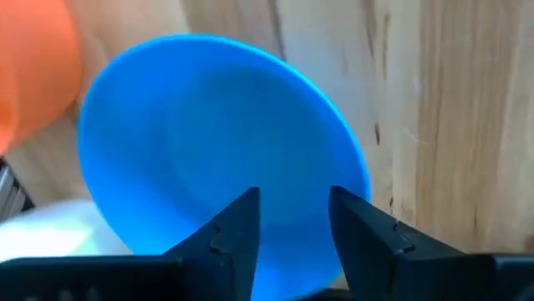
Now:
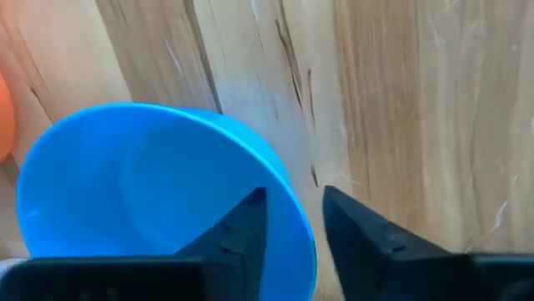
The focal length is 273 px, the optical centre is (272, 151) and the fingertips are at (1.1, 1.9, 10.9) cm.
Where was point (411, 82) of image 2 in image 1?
[508, 27]
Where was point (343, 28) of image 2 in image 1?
out of view
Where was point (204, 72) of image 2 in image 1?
[271, 14]
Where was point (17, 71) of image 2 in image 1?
[84, 14]
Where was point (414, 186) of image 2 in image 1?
[488, 150]
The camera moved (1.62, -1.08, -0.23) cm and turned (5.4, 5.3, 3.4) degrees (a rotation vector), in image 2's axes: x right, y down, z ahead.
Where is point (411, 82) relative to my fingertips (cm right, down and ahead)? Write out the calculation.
Match in image 1: (508, 27)
Lens distortion: small
Without the rotation = (508, 27) rotated by (-5.4, -5.3, -3.4) degrees = (453, 53)
Disparity in x = 453 - 411 = 42 px
Pixels from centre = 453 - 272 = 181 px
Depth = (focal length * move right - pixels from centre * move ahead) / disparity = (273 * 1.62 - 181 * (-0.23)) / 42 = (442.26 - (-41.63)) / 42 = 483.89 / 42 = 11.5 cm
Right of the camera = (x - centre x) * depth / focal length = (411 - 272) * 11.5 / 273 = 5.9 cm
Down from the camera = (y - centre y) * depth / focal length = (82 - 151) * 11.5 / 273 = -2.9 cm
From the fingertips = (right, down, depth) - fingertips = (5.9, -2.9, 11.5) - (1.1, 1.9, 10.9) = (4.8, -4.8, 0.6) cm
Between the fingers? no
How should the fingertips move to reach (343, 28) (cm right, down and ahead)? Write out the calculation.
Match in image 1: out of view, so can't triangulate
Depth by eye: about 10.9 cm
Right of the camera = (x - centre x) * depth / focal length = (343 - 272) * 10.9 / 273 = 2.8 cm
Down from the camera = (y - centre y) * depth / focal length = (28 - 151) * 10.9 / 273 = -4.9 cm
From the fingertips = (right, down, depth) - fingertips = (2.8, -4.9, 10.9) - (1.1, 1.9, 10.9) = (1.7, -6.8, 0.0) cm
Between the fingers? no
